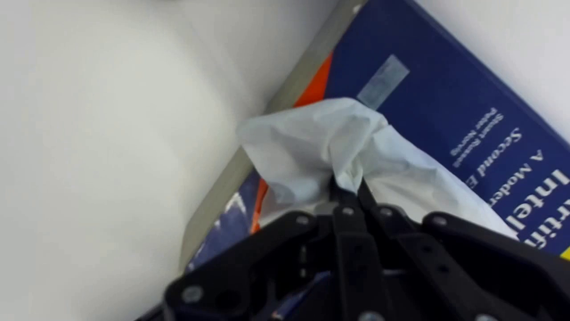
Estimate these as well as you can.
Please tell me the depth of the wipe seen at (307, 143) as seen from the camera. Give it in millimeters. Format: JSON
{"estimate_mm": 150}
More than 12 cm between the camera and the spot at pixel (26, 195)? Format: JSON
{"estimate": true}
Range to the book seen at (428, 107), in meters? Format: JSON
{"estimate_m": 0.167}
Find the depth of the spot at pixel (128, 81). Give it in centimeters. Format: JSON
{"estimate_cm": 17.8}
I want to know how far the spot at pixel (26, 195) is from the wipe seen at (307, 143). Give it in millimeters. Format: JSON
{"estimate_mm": 172}
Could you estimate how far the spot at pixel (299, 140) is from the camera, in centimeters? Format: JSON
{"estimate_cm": 14.9}
